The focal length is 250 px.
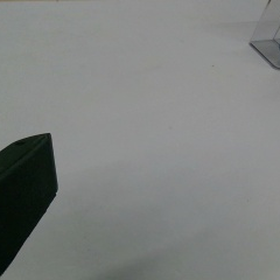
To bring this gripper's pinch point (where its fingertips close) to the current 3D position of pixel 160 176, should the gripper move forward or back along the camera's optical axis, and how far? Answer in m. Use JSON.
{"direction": "forward", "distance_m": 0.064}

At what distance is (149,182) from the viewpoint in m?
0.171

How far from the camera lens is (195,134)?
7.98 inches

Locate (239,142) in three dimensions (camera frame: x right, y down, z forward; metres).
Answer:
(0.082, 0.002, 0.202)

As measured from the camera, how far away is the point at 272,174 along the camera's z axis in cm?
18.5

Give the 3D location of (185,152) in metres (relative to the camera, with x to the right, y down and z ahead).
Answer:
(0.034, 0.009, 0.190)

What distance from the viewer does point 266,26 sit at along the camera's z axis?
0.908ft

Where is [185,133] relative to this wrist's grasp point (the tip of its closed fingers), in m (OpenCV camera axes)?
(0.017, -0.007, 0.092)

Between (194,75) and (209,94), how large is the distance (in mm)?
31

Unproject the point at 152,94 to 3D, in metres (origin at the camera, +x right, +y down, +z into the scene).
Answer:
(0.011, -0.040, 0.227)

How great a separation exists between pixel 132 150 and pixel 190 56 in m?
0.146

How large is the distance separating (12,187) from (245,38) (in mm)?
331

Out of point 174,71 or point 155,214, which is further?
point 174,71

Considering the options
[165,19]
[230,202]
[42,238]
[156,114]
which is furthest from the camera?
[165,19]

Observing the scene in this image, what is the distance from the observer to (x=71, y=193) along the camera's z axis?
0.162 m

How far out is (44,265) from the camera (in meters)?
0.135

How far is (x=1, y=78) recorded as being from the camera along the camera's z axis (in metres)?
0.221

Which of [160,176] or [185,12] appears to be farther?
[185,12]

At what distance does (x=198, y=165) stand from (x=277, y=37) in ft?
0.622

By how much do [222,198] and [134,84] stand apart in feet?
0.418

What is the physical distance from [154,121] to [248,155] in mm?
79

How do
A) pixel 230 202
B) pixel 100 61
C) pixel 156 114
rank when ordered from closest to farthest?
1. pixel 230 202
2. pixel 156 114
3. pixel 100 61

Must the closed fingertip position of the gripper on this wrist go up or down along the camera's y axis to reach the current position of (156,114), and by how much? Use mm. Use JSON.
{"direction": "up", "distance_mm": 23}

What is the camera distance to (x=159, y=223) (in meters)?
0.154

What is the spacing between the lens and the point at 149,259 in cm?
14.0

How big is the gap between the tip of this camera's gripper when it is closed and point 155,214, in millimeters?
65
